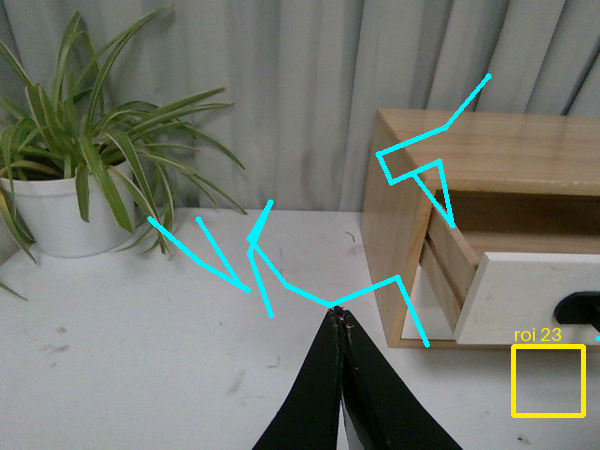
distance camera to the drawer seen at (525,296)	10.0 inches
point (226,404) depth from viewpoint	14.5 inches
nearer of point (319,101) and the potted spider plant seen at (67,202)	The potted spider plant seen at (67,202)
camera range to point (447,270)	11.9 inches
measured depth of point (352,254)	23.5 inches
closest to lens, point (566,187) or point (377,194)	Point (566,187)
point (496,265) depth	9.4 inches
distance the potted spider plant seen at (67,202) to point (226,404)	13.5 inches
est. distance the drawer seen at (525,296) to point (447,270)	2.4 inches
